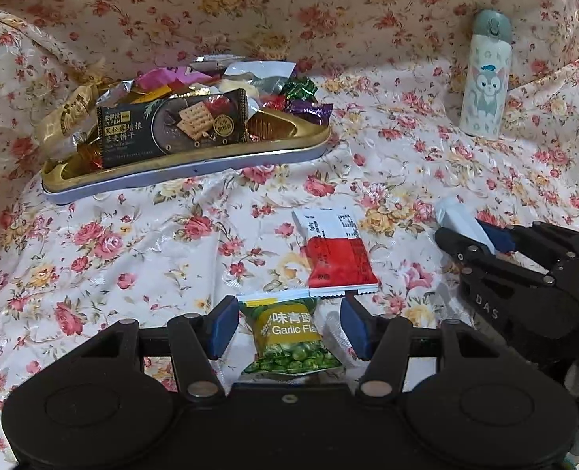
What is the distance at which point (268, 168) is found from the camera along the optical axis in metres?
0.247

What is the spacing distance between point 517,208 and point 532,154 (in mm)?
161

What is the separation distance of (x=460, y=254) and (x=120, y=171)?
0.277m

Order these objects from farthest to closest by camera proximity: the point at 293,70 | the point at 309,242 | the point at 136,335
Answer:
the point at 293,70
the point at 309,242
the point at 136,335

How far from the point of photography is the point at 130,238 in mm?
209

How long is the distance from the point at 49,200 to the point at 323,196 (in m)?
0.272

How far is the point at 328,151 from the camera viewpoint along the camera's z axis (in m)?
0.266

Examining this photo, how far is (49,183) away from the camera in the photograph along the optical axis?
21.3cm

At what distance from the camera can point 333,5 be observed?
275mm

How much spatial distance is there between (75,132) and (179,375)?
257 millimetres

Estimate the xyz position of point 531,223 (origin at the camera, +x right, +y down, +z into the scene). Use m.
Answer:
(0.258, -0.012, 0.236)

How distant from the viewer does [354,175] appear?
0.864 feet

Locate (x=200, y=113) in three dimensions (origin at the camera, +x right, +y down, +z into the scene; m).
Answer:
(-0.076, -0.103, 0.227)

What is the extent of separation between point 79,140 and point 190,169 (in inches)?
4.66

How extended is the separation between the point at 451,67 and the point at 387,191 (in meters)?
0.283

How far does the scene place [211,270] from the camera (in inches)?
7.77

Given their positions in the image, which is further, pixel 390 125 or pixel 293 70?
pixel 390 125

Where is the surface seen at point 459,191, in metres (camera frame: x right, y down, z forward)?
(0.170, -0.044, 0.257)

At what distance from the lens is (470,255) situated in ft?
0.560

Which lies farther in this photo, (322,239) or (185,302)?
(322,239)

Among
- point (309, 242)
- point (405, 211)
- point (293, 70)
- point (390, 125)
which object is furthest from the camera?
point (390, 125)

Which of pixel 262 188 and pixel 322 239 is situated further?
pixel 262 188

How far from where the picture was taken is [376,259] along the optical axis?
0.208 metres
